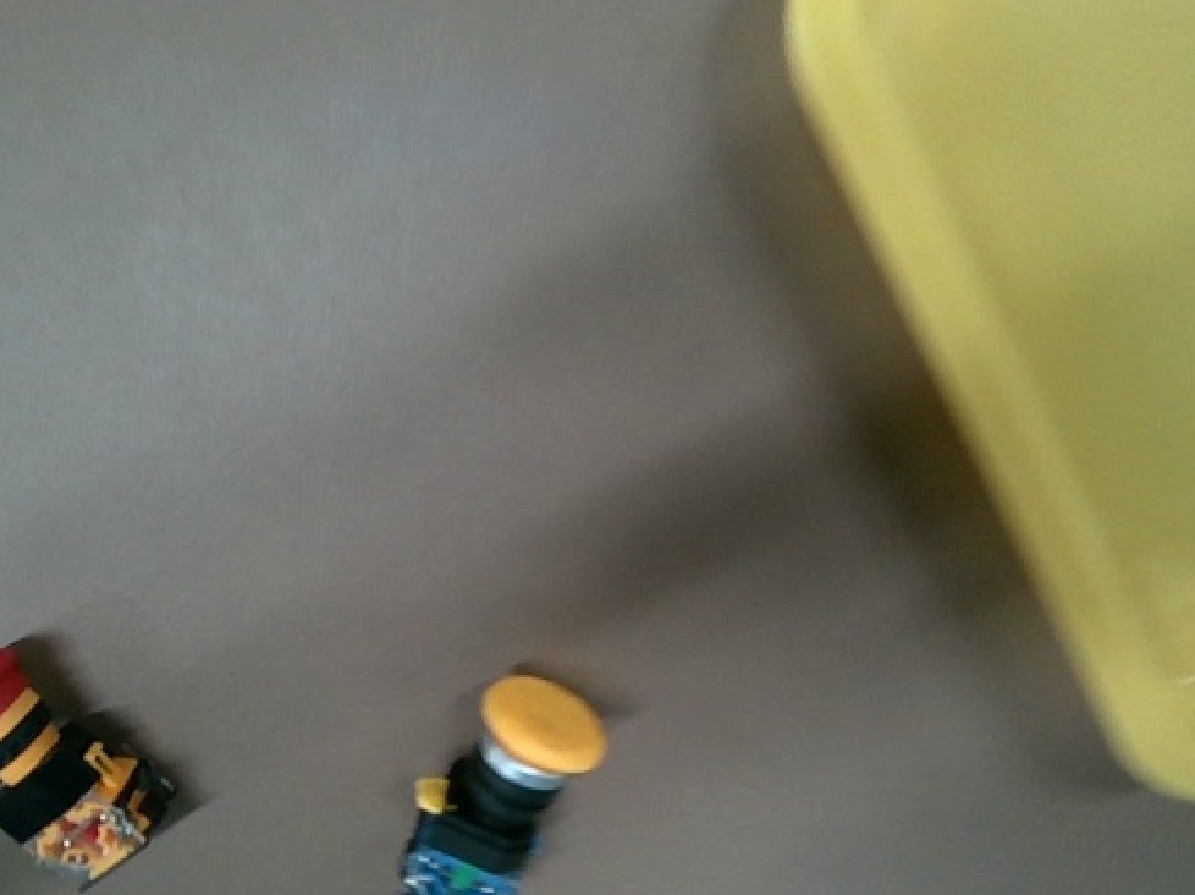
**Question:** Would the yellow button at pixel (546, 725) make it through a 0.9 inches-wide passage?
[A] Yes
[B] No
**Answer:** B

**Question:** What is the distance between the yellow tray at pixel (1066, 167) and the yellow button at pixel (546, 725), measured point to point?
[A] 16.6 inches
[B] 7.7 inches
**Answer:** B

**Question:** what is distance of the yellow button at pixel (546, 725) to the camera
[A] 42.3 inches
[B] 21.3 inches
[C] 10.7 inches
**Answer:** C

